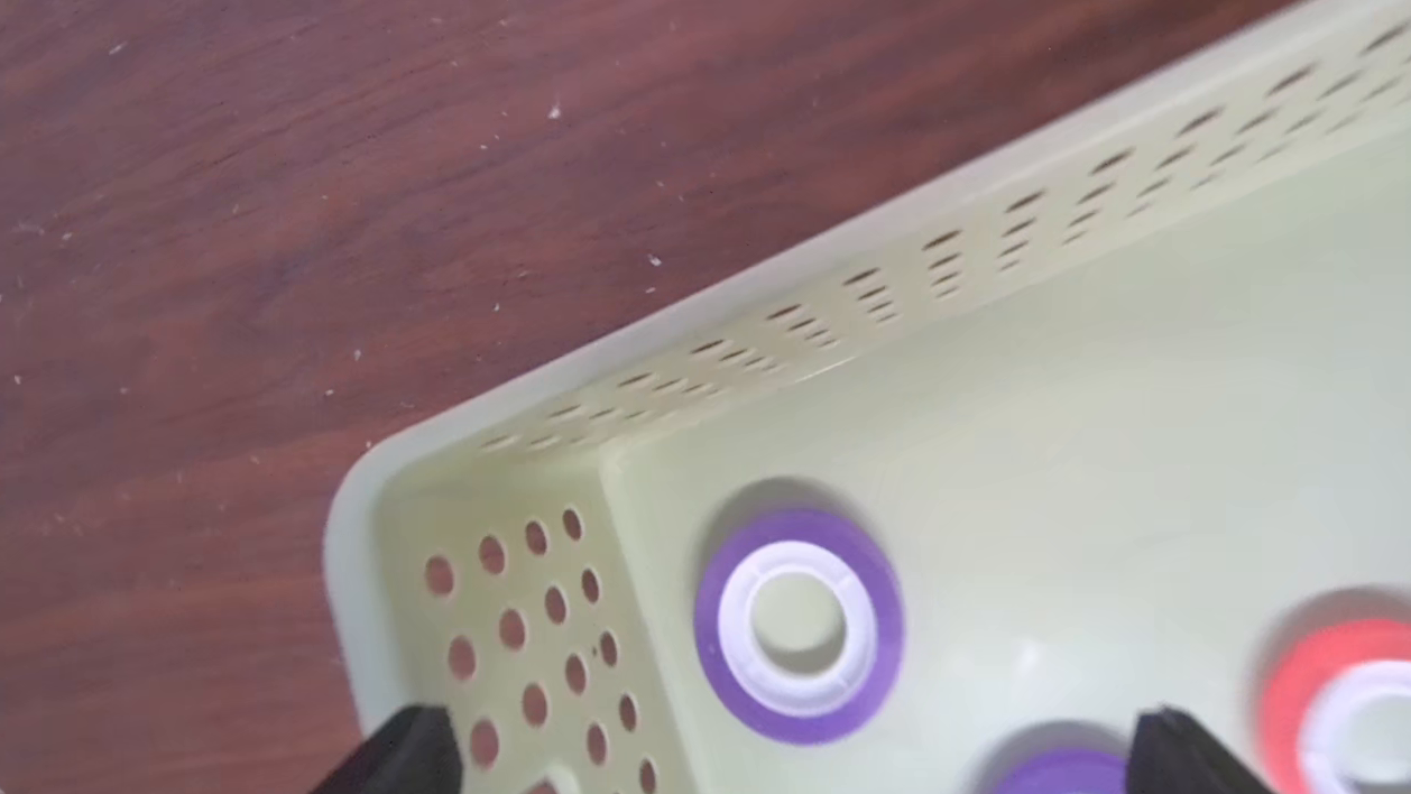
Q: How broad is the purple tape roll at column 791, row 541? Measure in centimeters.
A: The purple tape roll at column 791, row 541: about 5.2 centimeters.
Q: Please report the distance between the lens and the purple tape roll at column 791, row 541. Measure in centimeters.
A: Roughly 19.1 centimeters from the viewpoint.
